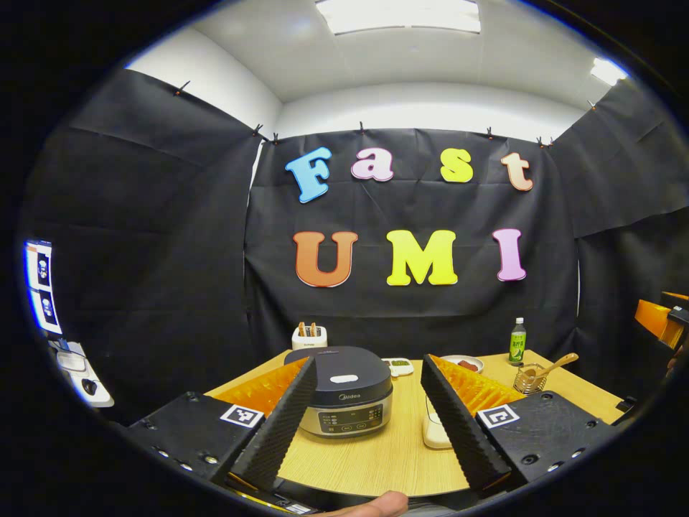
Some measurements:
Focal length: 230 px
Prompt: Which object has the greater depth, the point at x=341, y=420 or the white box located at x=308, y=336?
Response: the white box located at x=308, y=336

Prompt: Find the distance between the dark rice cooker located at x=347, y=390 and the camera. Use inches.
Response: approximately 12.6 inches

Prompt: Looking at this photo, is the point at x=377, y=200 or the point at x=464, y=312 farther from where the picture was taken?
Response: the point at x=377, y=200

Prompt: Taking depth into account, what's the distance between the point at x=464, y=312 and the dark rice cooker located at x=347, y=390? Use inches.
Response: approximately 34.0 inches

